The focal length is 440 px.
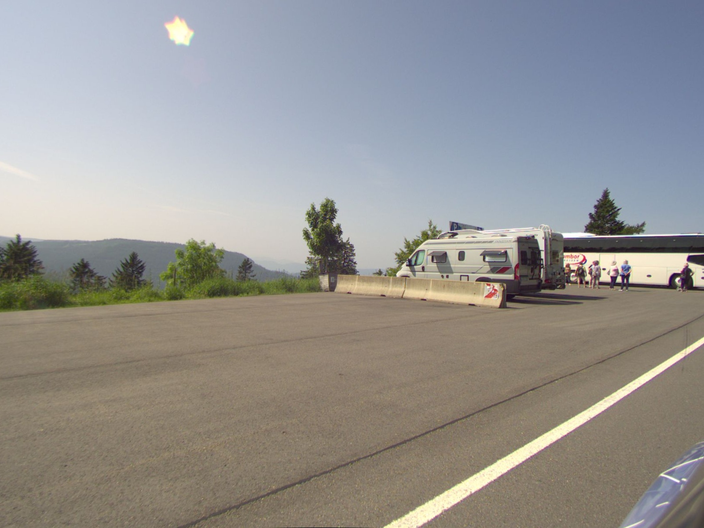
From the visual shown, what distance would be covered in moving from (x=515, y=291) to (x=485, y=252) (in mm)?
1824

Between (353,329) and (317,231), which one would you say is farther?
(317,231)

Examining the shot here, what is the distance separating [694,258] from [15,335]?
33931 mm

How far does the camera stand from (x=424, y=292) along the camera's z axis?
1703 centimetres

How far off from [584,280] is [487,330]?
22331mm

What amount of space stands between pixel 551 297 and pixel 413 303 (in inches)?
294

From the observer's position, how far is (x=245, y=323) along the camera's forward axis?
9.93 metres

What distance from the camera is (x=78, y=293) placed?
50.1ft

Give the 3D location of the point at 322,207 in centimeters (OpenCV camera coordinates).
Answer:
(-161, -293, 2330)

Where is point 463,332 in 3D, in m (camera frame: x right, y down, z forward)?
(2.36, 1.40, 9.48)

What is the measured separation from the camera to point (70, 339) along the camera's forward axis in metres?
7.57

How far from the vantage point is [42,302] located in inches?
531

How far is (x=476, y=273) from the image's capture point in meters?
18.0

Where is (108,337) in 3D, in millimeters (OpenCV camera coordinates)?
(-4544, 1318, 7884)

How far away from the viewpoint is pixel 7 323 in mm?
9295

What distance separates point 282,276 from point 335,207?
5.04 m

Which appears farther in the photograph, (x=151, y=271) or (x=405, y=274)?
(x=405, y=274)

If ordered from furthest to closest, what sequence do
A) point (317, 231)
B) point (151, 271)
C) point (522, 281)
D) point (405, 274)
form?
point (317, 231)
point (405, 274)
point (522, 281)
point (151, 271)

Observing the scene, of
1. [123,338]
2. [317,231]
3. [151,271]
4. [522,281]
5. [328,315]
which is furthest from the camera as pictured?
[317,231]

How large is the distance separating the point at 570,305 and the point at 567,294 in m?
6.05

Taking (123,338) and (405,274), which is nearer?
(123,338)

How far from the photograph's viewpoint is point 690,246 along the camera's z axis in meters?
28.4

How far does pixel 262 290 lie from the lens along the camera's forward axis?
63.6 ft
